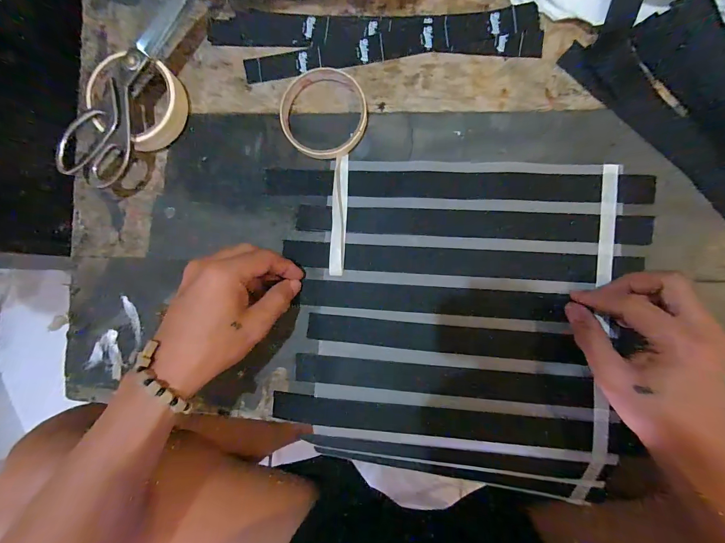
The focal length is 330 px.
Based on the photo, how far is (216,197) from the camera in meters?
0.341

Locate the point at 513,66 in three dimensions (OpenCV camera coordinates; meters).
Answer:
(0.142, -0.193, 0.315)

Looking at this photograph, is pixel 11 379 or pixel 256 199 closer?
pixel 256 199

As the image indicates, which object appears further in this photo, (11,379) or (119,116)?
(11,379)

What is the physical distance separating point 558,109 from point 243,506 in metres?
0.509

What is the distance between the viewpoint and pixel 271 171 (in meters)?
0.338

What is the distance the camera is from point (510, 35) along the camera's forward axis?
1.029ft

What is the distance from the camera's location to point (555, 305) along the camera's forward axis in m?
0.299

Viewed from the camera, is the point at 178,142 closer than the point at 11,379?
Yes

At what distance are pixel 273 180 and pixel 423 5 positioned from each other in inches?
8.81

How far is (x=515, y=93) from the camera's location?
0.314m

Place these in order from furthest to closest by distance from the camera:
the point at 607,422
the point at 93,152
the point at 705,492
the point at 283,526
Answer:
the point at 283,526 > the point at 93,152 > the point at 607,422 > the point at 705,492

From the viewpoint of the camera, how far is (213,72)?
1.137 ft

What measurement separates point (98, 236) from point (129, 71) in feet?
0.546

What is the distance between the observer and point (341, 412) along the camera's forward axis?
12.73 inches

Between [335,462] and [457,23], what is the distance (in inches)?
20.61

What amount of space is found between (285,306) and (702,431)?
31.7 centimetres

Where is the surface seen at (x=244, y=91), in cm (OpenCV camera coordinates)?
(-12.1, -18.4, 34.2)

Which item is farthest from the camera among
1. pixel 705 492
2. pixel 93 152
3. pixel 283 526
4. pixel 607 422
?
pixel 283 526

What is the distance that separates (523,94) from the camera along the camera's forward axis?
31.3 cm

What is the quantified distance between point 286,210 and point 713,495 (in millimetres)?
391

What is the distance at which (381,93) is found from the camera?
0.328 m

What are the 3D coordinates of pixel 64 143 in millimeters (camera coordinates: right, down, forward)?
(-289, -124, 324)
